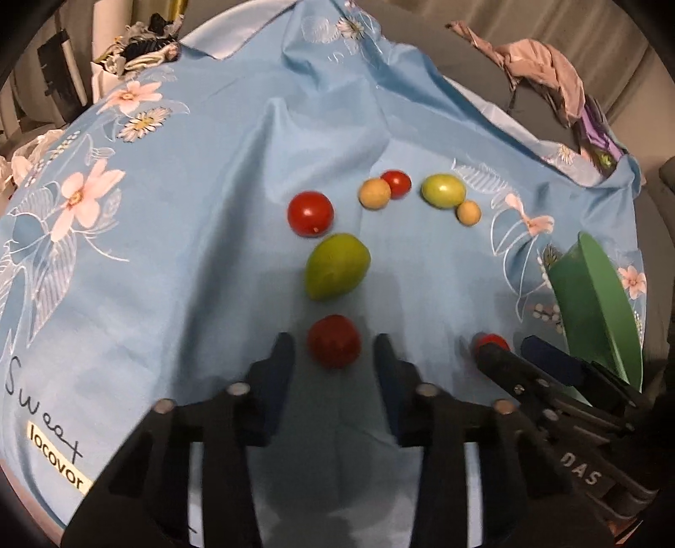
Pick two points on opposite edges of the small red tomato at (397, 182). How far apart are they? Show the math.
Actual size ≈ 2.5 cm
Edges: (391, 169), (404, 196)
Size in pixels = √((404 - 391)² + (196 - 169)²) = 30 px
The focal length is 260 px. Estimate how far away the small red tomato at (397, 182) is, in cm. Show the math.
Distance = focal length × actual size / size in pixels = 260 × 2.5 / 30 = 21.7 cm
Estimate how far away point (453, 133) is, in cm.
36.5
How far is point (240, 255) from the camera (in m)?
0.145
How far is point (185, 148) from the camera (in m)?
0.183
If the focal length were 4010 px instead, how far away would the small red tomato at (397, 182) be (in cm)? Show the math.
Distance = focal length × actual size / size in pixels = 4010 × 2.5 / 30 = 334.2 cm
